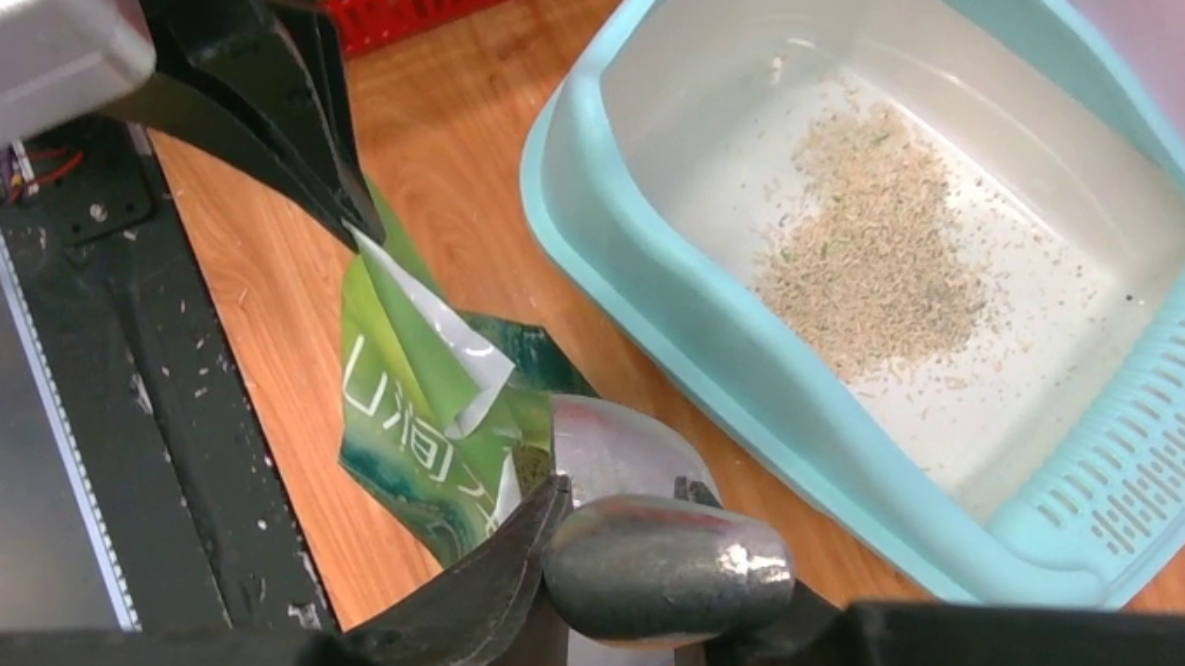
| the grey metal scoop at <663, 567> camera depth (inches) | 3.4 |
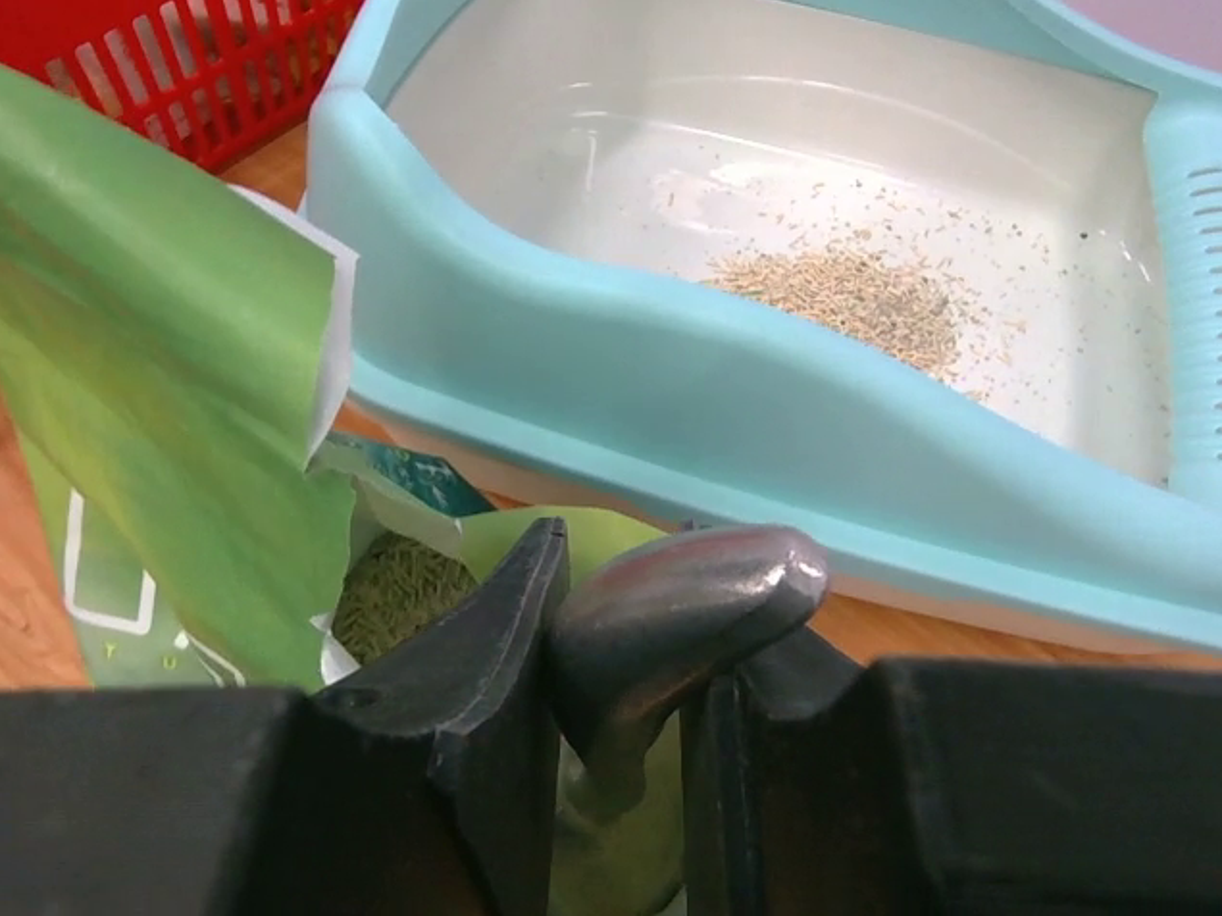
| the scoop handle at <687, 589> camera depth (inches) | 3.1 |
